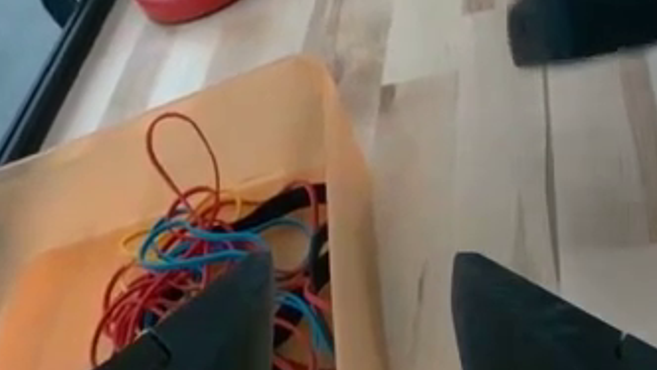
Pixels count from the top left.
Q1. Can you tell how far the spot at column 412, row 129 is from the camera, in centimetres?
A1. 32.2

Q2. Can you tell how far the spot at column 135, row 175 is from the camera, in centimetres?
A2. 34.3

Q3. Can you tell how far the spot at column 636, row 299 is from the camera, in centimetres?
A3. 23.1

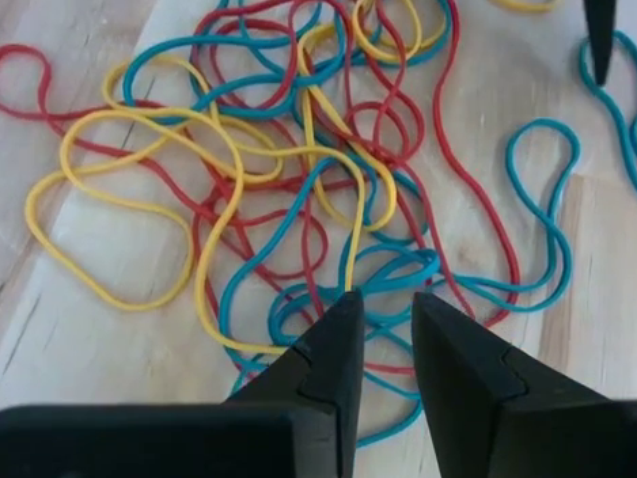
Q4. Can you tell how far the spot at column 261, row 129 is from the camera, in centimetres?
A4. 16.9

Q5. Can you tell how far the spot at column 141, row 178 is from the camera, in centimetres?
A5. 16.3

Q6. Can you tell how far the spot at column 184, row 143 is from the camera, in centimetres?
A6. 16.0

